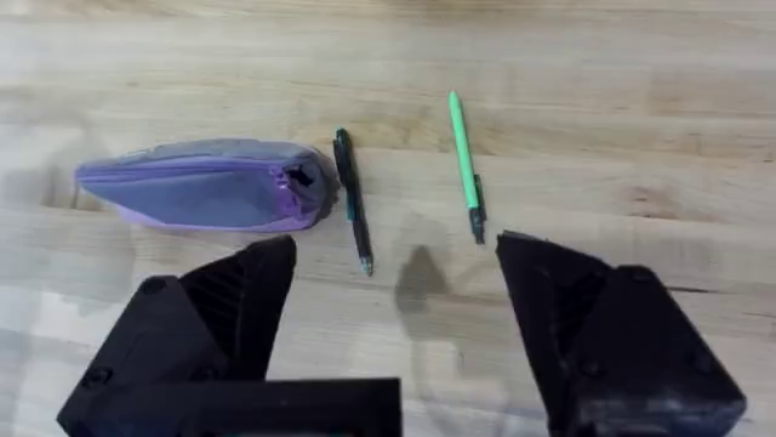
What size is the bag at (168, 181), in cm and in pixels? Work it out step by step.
True span ≈ 22.8 cm
Opposite edges: (74, 177), (335, 189)
Apparent span = √((335 − 74)² + (189 − 177)²) = 261 px
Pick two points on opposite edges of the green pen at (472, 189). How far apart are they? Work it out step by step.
True span ≈ 14.6 cm
Opposite edges: (452, 91), (483, 243)
Apparent span = √((483 − 452)² + (243 − 91)²) = 155 px
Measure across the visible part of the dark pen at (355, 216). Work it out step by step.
True span ≈ 14.3 cm
Opposite edges: (339, 129), (367, 274)
Apparent span = √((367 − 339)² + (274 − 129)²) = 148 px
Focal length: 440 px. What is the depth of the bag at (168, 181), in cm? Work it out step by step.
Distance from the camera = focal length × true span / apparent span = 440 × 22.8 / 261 = 38.4 cm
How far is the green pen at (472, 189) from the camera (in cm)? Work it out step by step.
Distance from the camera = focal length × true span / apparent span = 440 × 14.6 / 155 = 41.4 cm
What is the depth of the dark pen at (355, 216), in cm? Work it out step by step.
Distance from the camera = focal length × true span / apparent span = 440 × 14.3 / 148 = 42.5 cm
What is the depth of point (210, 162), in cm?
35.5
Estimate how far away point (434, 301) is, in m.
0.403
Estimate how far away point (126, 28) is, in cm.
50.9
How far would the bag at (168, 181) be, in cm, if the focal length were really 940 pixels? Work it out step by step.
Distance from the camera = focal length × true span / apparent span = 940 × 22.8 / 261 = 82.1 cm
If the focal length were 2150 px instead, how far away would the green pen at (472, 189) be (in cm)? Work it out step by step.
Distance from the camera = focal length × true span / apparent span = 2150 × 14.6 / 155 = 202.5 cm
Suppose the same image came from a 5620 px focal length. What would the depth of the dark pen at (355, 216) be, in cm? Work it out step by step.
Distance from the camera = focal length × true span / apparent span = 5620 × 14.3 / 148 = 543.0 cm
